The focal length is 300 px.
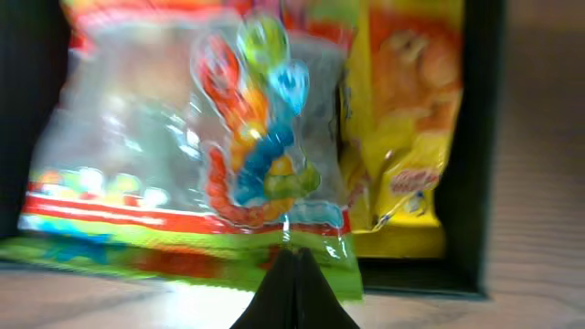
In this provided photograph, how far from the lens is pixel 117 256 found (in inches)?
4.44

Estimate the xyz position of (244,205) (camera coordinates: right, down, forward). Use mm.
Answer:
(-16, 15, 106)

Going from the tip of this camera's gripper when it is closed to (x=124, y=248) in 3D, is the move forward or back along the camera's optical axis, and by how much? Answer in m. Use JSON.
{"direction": "forward", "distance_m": 0.021}

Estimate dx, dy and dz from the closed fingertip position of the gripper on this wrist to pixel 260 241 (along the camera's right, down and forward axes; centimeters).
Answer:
(-1.0, -0.6, 1.3)

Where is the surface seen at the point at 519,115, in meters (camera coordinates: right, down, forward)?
(0.147, -0.031, 0.188)

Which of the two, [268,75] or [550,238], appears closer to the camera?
[268,75]

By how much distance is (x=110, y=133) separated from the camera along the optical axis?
11.2 cm

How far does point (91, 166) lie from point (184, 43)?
58 mm

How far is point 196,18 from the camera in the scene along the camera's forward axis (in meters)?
0.107

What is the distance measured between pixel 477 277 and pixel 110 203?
5.67 inches

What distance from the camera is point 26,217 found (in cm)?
11.9

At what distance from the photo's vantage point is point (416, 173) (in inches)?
4.69

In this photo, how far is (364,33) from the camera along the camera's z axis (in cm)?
11.2

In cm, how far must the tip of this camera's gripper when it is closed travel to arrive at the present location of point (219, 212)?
3.3

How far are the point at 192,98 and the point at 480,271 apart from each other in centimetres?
12.9

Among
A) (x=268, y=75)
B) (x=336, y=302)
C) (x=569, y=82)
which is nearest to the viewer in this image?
(x=336, y=302)

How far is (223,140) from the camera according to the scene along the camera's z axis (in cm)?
10.7

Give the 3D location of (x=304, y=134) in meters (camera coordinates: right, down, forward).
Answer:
(0.005, -0.010, 0.109)

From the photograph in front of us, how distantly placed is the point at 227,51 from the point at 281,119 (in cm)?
3.1

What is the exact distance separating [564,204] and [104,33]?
10.69 inches

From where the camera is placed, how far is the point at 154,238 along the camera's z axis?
11.3 centimetres

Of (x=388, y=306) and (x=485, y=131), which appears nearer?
(x=485, y=131)

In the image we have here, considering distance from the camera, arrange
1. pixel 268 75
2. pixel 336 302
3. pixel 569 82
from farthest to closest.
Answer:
pixel 569 82
pixel 268 75
pixel 336 302

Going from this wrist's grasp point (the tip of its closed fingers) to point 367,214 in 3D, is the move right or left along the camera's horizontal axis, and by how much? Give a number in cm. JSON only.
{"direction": "right", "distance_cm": 3.3}

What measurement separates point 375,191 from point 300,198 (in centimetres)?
3.6

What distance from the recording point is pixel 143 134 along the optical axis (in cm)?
11.1

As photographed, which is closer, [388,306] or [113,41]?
[113,41]
